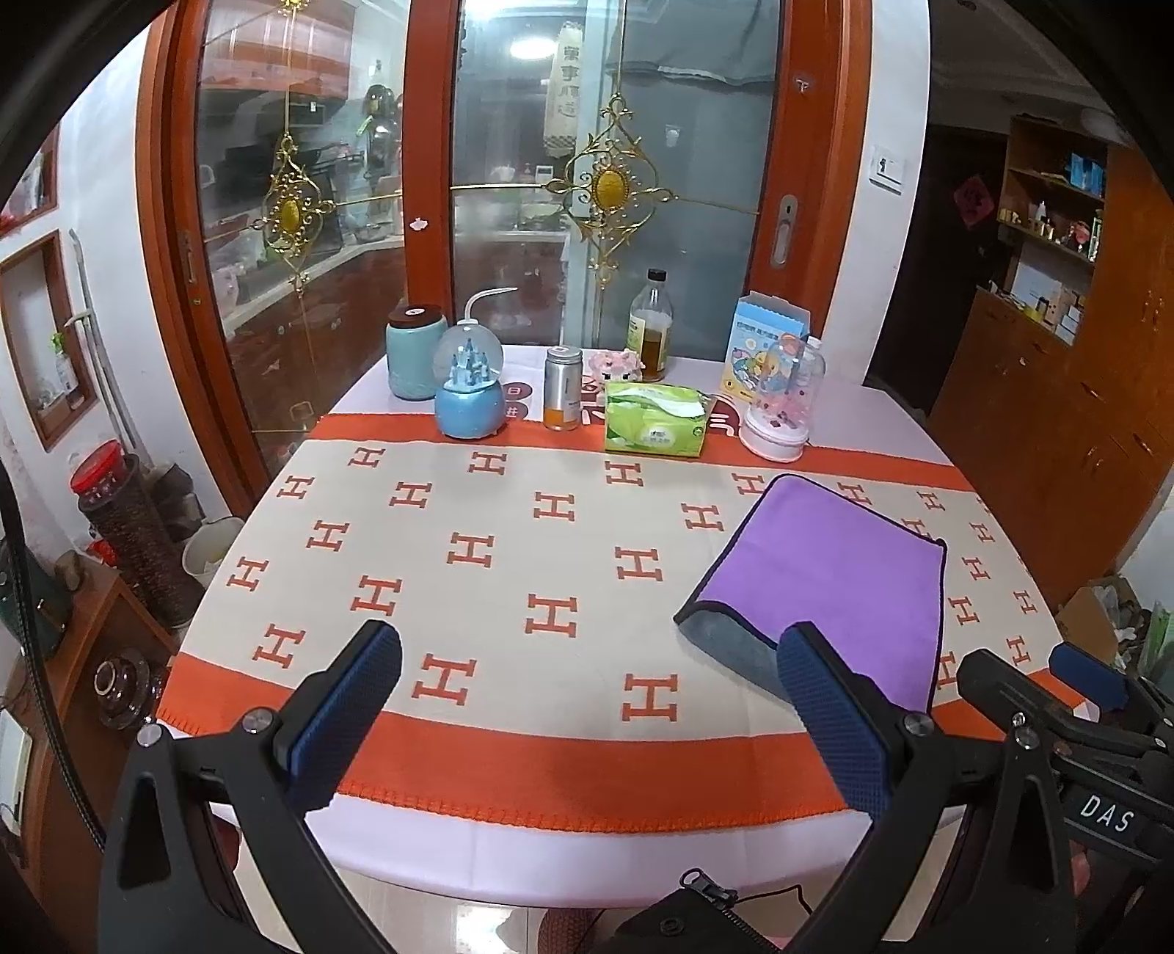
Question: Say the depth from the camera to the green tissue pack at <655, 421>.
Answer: 57.8 centimeters

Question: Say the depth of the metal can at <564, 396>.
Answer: 61.4 centimeters

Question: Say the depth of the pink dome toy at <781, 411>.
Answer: 60.5 centimeters

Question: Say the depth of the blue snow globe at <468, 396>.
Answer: 57.3 centimeters

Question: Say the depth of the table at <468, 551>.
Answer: 46.2 centimeters

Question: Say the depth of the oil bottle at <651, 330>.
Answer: 72.2 centimeters

